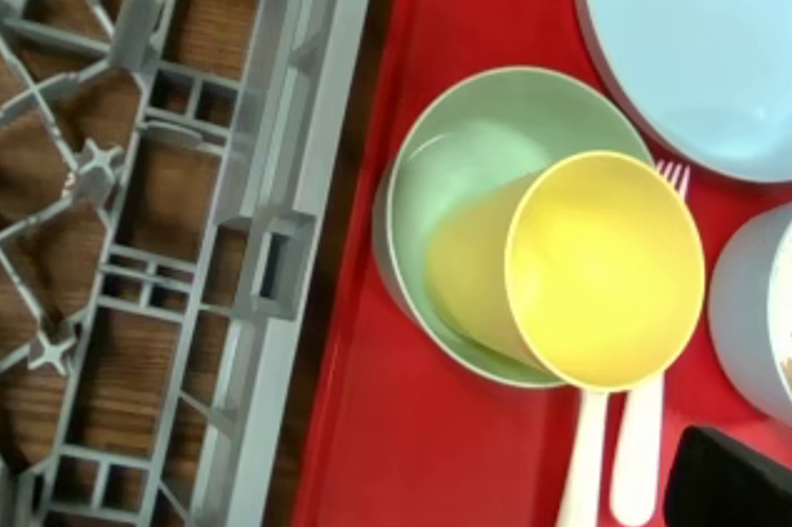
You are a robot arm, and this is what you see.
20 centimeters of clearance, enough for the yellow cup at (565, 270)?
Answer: Yes
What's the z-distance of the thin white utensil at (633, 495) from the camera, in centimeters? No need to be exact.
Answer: The distance from the camera to the thin white utensil at (633, 495) is 34 centimeters.
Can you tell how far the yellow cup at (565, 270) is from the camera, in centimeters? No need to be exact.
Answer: Measured from the camera, the yellow cup at (565, 270) is 32 centimeters away.
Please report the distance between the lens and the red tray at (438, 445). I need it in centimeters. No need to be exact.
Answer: The depth of the red tray at (438, 445) is 33 centimeters.
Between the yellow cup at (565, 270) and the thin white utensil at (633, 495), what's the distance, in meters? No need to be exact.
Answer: The actual distance between the yellow cup at (565, 270) and the thin white utensil at (633, 495) is close to 0.11 meters.
